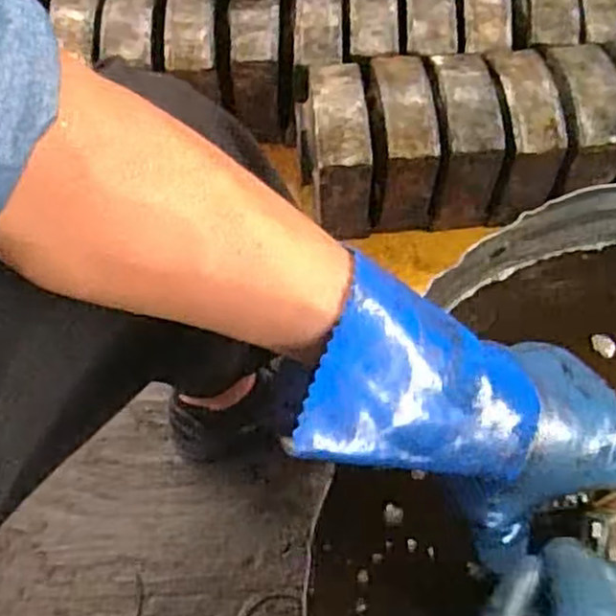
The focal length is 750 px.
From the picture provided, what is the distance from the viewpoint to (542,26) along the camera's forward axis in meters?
0.949

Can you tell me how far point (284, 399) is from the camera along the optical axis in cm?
77.8

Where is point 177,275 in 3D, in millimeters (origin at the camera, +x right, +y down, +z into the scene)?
(-58, -15, 333)

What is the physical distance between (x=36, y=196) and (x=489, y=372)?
225 millimetres

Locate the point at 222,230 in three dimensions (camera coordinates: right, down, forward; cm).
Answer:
(-3.7, -3.4, 33.0)

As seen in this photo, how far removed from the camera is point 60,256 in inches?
12.97

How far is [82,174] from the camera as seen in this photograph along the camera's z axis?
30.8 cm

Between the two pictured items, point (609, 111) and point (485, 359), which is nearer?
point (485, 359)

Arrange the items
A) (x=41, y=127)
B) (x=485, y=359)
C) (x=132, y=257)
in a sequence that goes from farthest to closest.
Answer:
(x=485, y=359) → (x=132, y=257) → (x=41, y=127)

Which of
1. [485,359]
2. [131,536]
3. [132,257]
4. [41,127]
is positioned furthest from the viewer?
[131,536]

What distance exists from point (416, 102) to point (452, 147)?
2.79 inches

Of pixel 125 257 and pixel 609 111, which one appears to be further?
pixel 609 111

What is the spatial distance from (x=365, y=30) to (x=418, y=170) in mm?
209

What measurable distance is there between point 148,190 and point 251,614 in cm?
58.7

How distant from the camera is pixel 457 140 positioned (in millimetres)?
882

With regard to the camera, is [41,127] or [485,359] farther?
[485,359]

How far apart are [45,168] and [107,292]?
6.8 cm

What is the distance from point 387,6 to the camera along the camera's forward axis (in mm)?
976

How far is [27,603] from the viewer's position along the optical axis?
2.592 ft

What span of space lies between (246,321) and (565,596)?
0.583 feet

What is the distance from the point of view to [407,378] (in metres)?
0.344

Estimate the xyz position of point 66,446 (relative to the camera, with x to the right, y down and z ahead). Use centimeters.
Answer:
(-15.0, 8.6, 46.9)

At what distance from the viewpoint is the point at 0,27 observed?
0.904 feet
